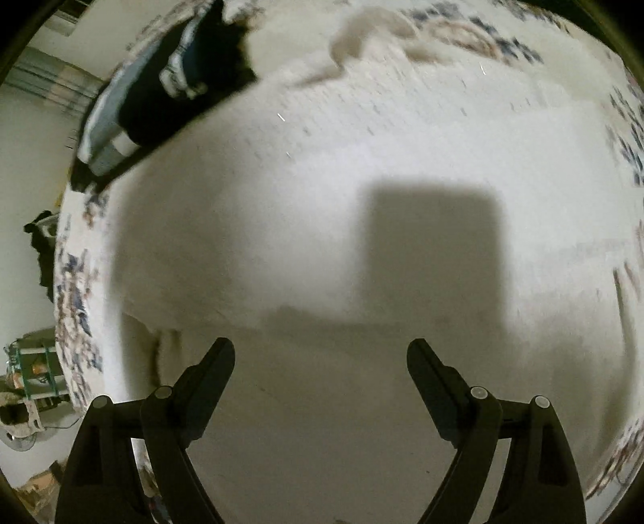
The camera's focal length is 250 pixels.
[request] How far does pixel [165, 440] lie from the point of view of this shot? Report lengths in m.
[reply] About 0.045m
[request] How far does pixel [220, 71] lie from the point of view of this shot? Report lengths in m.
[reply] About 0.161m
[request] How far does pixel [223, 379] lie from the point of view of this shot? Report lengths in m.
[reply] About 0.093m
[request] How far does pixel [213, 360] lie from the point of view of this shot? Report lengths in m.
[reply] About 0.088m
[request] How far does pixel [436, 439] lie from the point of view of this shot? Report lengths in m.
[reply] About 0.116m
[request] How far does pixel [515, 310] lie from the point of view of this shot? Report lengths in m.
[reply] About 0.112m
